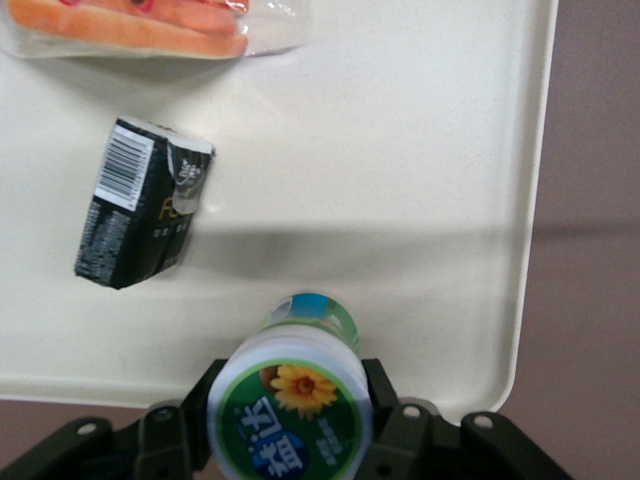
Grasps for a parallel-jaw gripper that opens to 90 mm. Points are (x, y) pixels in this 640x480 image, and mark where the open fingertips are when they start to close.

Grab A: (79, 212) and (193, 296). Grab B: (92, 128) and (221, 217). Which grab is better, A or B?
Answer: A

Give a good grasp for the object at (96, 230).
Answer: [[78, 208], [240, 199]]

